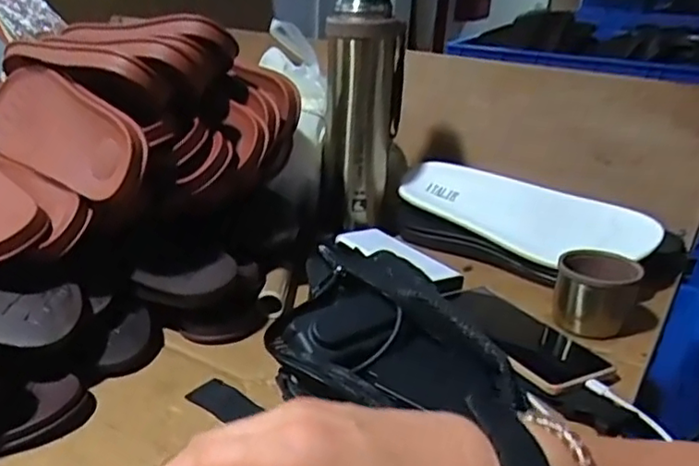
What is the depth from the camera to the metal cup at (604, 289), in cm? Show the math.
Edges: (553, 294), (639, 294)
Real size parallel to the image plane ≈ 8.2 cm
Size in pixels = 639 - 553 = 86 px
Focal length ≈ 620 px
Depth = focal length × real size / size in pixels = 620 × 8.2 / 86 = 59.1 cm
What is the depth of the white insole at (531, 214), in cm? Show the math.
Edges: (398, 187), (652, 252)
Real size parallel to the image plane ≈ 29.6 cm
Size in pixels = √((652 - 398)² + (252 - 187)²) = 262 px
Depth = focal length × real size / size in pixels = 620 × 29.6 / 262 = 70.0 cm
